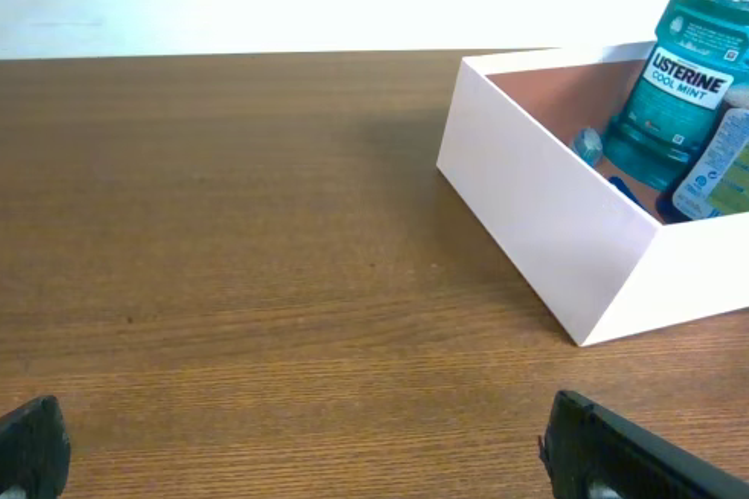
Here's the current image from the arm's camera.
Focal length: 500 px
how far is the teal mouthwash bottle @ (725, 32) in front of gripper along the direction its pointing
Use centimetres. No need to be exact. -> 28
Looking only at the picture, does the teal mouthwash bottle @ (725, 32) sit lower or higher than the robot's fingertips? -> Higher.
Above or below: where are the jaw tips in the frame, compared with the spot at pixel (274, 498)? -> Above.
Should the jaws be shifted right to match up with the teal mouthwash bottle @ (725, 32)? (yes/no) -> Yes.
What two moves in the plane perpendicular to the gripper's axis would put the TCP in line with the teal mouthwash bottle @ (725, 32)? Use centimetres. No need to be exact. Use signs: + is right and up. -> (27, 6)
